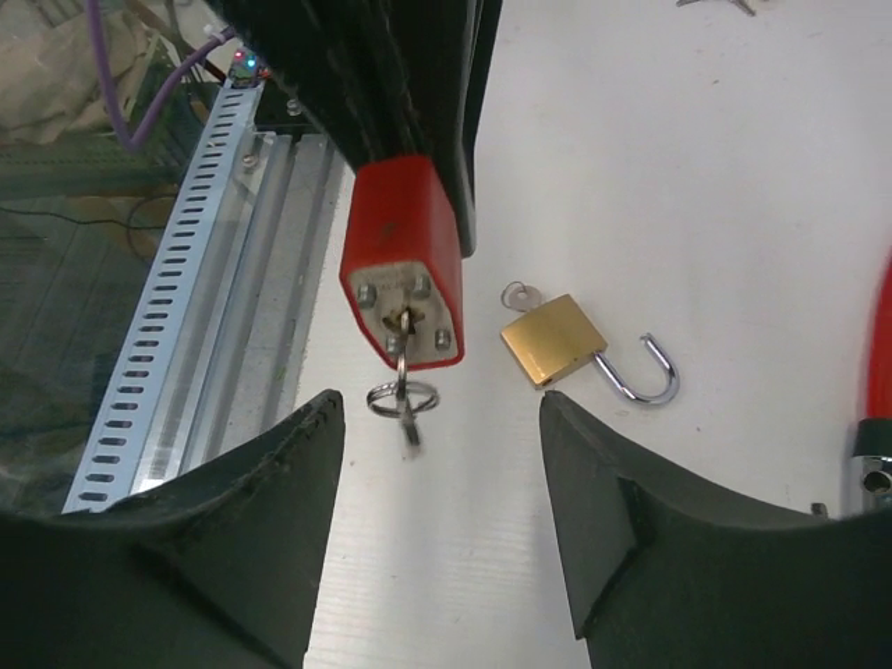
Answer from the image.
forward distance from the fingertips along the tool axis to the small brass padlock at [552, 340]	11.3 cm
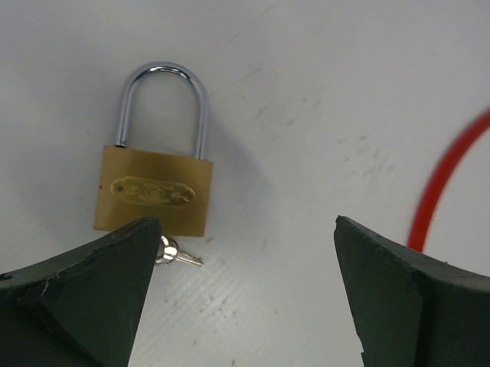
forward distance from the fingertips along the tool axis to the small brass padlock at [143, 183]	3.3 cm
